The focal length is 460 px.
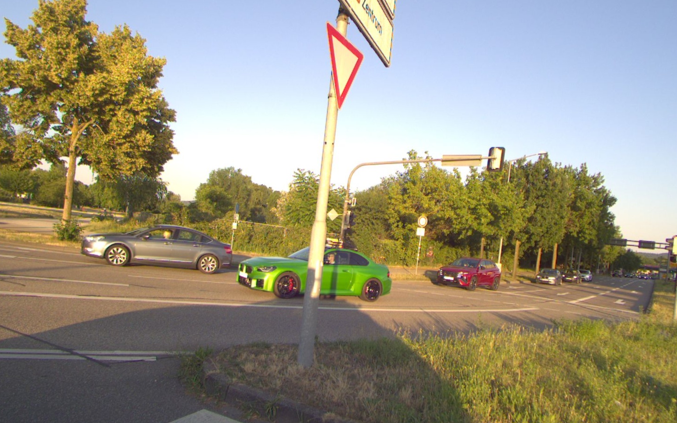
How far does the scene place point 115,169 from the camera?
65.6 ft

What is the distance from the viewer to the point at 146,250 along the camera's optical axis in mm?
14516

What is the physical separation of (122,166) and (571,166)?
53611 mm

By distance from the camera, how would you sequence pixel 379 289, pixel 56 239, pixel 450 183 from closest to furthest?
pixel 379 289
pixel 56 239
pixel 450 183

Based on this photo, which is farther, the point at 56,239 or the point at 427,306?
the point at 56,239

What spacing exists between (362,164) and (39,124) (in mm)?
14519

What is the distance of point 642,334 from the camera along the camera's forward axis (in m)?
10.2

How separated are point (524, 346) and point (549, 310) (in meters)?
11.0

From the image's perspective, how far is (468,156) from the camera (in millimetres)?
19592

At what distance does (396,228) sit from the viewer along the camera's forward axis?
3449 cm

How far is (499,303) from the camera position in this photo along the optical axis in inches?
691

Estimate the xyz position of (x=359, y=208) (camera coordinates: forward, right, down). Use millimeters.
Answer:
(32389, 1442, -155)

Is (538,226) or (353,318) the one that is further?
(538,226)

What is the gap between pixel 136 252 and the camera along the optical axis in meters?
14.3

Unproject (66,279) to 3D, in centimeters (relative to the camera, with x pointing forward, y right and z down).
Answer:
(1030, -616, 148)

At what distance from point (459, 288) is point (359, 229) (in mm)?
10368

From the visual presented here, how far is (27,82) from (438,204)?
82.4ft

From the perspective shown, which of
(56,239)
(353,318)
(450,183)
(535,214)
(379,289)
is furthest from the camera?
(535,214)

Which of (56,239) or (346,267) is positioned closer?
(346,267)

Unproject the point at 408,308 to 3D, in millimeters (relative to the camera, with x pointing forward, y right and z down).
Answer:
(12715, 1944, 2600)

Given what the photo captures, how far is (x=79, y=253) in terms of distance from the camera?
17.6 metres

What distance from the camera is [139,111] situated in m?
18.9

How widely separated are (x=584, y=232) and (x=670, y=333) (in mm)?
47966
